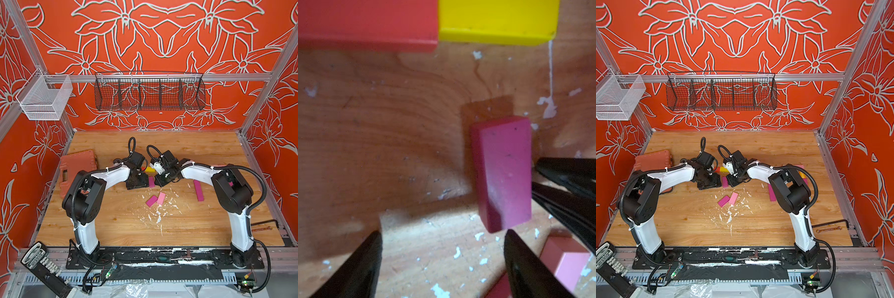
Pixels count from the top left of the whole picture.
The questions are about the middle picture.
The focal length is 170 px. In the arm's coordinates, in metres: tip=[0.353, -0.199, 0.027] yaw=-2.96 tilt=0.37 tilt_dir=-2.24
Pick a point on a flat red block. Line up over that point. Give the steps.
Flat red block: at (346, 23)
Where the gripper would land: (439, 227)
Offset right in the image ≈ -0.036 m
Offset up in the image ≈ 0.096 m
Image right, in the arm's axes = (cos(yaw), sin(yaw)) = (cos(-2.96), sin(-2.96)) = (-0.984, -0.181)
Image up, in the arm's axes = (-sin(yaw), cos(yaw)) = (0.181, -0.984)
Move = offset right · image right + offset up · image up = -0.036 · (-0.984, -0.181) + 0.096 · (0.181, -0.984) = (0.053, -0.088) m
Goal = tip + move = (0.353, -0.199) + (0.053, -0.088) = (0.406, -0.287) m
Distance to move = √(0.053² + (-0.088)²) = 0.103 m
Lined up before the move (within 0.02 m)? 0.103 ≥ 0.02, so no
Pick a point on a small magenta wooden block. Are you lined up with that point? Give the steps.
Small magenta wooden block: at (502, 173)
Where the gripper would land: (439, 227)
Offset right in the image ≈ 0.030 m
Offset up in the image ≈ 0.038 m
Image right, in the arm's axes = (cos(yaw), sin(yaw)) = (cos(-2.96), sin(-2.96)) = (-0.984, -0.181)
Image up, in the arm's axes = (-sin(yaw), cos(yaw)) = (0.181, -0.984)
Move = offset right · image right + offset up · image up = 0.030 · (-0.984, -0.181) + 0.038 · (0.181, -0.984) = (-0.023, -0.043) m
Goal = tip + move = (0.353, -0.199) + (-0.023, -0.043) = (0.330, -0.242) m
Distance to move = √((-0.023)² + (-0.043)²) = 0.049 m
Lined up (within 0.02 m)? 0.049 ≥ 0.02, so no
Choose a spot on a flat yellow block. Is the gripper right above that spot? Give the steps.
Flat yellow block: at (495, 20)
Where the gripper would land: (439, 227)
Offset right in the image ≈ 0.022 m
Offset up in the image ≈ 0.103 m
Image right, in the arm's axes = (cos(yaw), sin(yaw)) = (cos(-2.96), sin(-2.96)) = (-0.984, -0.181)
Image up, in the arm's axes = (-sin(yaw), cos(yaw)) = (0.181, -0.984)
Move = offset right · image right + offset up · image up = 0.022 · (-0.984, -0.181) + 0.103 · (0.181, -0.984) = (-0.003, -0.105) m
Goal = tip + move = (0.353, -0.199) + (-0.003, -0.105) = (0.350, -0.304) m
Distance to move = √((-0.003)² + (-0.105)²) = 0.105 m
Lined up (within 0.02 m)? 0.105 ≥ 0.02, so no
